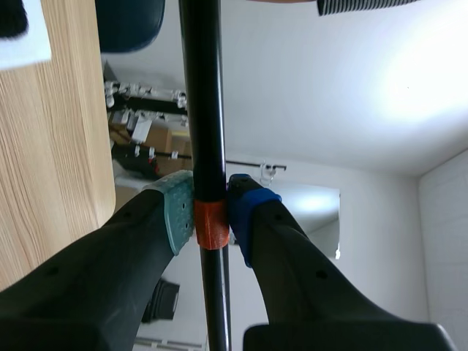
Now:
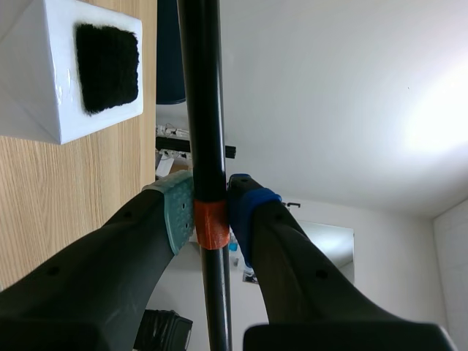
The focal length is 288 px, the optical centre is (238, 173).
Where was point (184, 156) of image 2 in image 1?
[162, 117]
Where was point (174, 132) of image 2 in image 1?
[149, 91]
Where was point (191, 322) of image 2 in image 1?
[178, 285]
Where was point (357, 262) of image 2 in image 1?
[343, 222]
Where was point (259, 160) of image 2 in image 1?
[243, 120]
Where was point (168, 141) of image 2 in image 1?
[143, 101]
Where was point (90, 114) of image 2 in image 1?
out of view
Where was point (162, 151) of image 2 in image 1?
[138, 112]
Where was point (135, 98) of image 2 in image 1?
[24, 32]
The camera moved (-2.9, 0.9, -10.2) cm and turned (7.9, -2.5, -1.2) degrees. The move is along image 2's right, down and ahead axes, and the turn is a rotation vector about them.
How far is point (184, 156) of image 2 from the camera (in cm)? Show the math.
In image 1: (162, 117)
Lens distortion: small
With the camera's turn undone = (162, 117) rotated by (-7.9, 2.5, 1.2) degrees = (177, 156)
Parallax in x = 177 - 184 = -7 px, too small to triangulate
Depth by eye ≈ 216.8 cm
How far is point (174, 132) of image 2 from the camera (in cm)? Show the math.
In image 1: (149, 91)
Lens distortion: small
With the camera's turn undone = (149, 91) rotated by (-7.9, 2.5, 1.2) degrees = (166, 132)
Parallax in x = 166 - 174 = -8 px, too small to triangulate
Depth by eye ≈ 190.4 cm
